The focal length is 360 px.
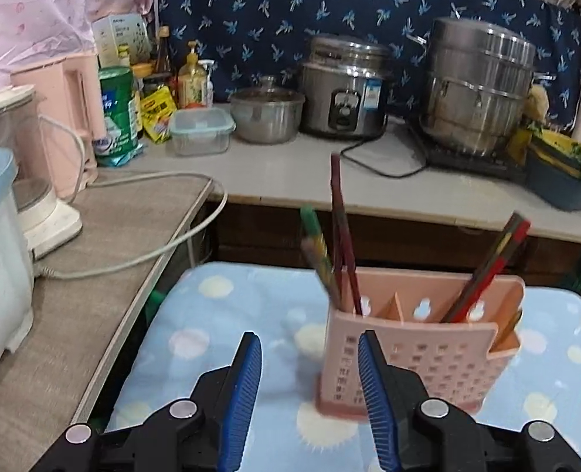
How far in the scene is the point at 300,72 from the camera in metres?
0.860

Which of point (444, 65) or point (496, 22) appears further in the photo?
point (496, 22)

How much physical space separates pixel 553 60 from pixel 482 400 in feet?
3.679

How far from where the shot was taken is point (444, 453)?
2.30 inches

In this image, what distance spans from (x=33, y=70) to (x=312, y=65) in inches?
24.73

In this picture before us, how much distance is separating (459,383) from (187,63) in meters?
0.989

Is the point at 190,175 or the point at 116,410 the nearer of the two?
the point at 116,410

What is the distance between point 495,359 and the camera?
10.82 inches

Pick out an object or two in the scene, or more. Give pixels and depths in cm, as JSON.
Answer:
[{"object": "rice cooker", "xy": [349, 95], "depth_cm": 81.6}, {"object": "steamer pot", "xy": [478, 89], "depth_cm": 67.2}, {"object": "blender", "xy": [38, 194], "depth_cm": 43.7}, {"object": "blue spotted cloth", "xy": [571, 394], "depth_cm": 32.2}, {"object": "pink perforated utensil holder", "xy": [425, 353], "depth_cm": 26.5}, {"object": "counter", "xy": [308, 171], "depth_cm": 73.9}]

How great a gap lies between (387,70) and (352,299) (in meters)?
0.760

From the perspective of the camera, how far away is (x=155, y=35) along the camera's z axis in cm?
103.3

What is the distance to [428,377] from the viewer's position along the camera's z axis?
28.4cm

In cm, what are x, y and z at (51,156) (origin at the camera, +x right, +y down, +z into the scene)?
(-40.1, -13.5, 49.9)

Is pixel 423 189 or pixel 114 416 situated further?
pixel 423 189

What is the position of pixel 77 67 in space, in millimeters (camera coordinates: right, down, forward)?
(-342, -269, 457)

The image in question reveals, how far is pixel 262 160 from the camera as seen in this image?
77.6 centimetres

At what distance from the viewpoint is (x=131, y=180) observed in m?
0.609

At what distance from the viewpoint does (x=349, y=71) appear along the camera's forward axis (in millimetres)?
789
